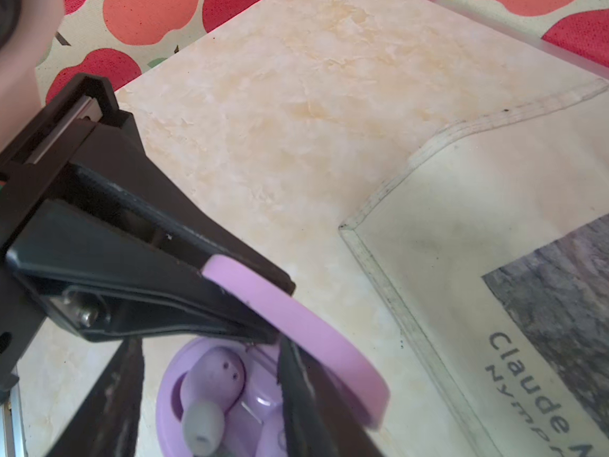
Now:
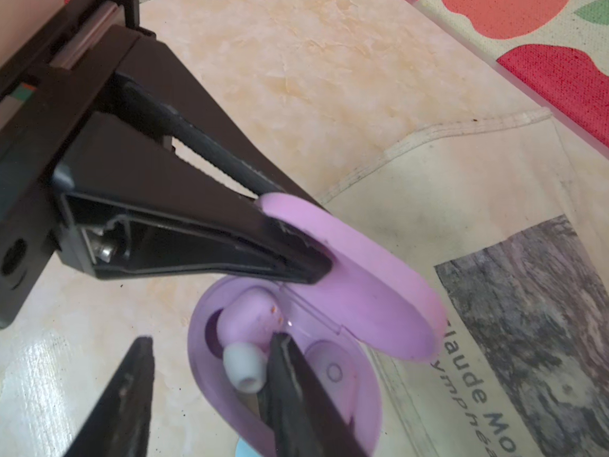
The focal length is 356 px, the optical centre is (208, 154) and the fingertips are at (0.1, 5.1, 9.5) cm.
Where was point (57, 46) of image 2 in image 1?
[35, 143]
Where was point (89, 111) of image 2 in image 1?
[40, 200]
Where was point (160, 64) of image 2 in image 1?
[109, 148]
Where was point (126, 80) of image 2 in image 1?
[78, 168]
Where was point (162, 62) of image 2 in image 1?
[111, 146]
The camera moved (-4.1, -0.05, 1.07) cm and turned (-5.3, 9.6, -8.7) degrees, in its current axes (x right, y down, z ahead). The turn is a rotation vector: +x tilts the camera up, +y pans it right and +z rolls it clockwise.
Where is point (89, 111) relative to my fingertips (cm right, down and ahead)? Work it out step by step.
Match in image 1: (40, 200)
Lens distortion: small
Without the rotation = (40, 200) rotated by (5.3, -9.6, 8.7) degrees = (-42, 137)
Disparity in x = -42 − 89 = -131 px
Pixels from centre = -42 − 208 = -250 px
Depth = (focal length × move right − pixels from centre × move ahead) ÷ disparity = (356 × (-4.1) − (-250) × 1.07) ÷ (-131) = (-1459.6 − (-267.5)) ÷ (-131) = -1192.1 ÷ (-131) = 9.1 cm
Right of the camera = (x − centre x) × depth ÷ focal length = (89 − 208) × 9.1 ÷ 356 = -3.0 cm
Down from the camera = (y − centre y) × depth ÷ focal length = (111 − 154) × 9.1 ÷ 356 = -1.1 cm
From the fingertips = (right, down, depth) − fingertips = (-3.0, -1.1, 9.1) − (0.1, 5.1, 9.5) = (-3.1, -6.2, -0.4) cm
Between the fingers? no
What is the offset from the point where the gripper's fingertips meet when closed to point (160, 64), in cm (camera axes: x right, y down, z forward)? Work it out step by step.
Match in image 1: (109, 148)
Lens distortion: small
Without the rotation = (109, 148) rotated by (5.3, -9.6, 8.7) degrees = (45, 93)
Disparity in x = 45 − 160 = -115 px
Pixels from centre = 45 − 208 = -163 px
Depth = (focal length × move right − pixels from centre × move ahead) ÷ disparity = (356 × (-4.1) − (-163) × 1.07) ÷ (-115) = (-1459.6 − (-174.41)) ÷ (-115) = -1285.19 ÷ (-115) = 11.2 cm
Right of the camera ≈ -1.5 cm
Down from the camera ≈ -2.6 cm
From the fingertips = (right, down, depth) − fingertips = (-1.5, -2.6, 11.2) − (0.1, 5.1, 9.5) = (-1.6, -7.7, 1.7) cm
Between the fingers? no
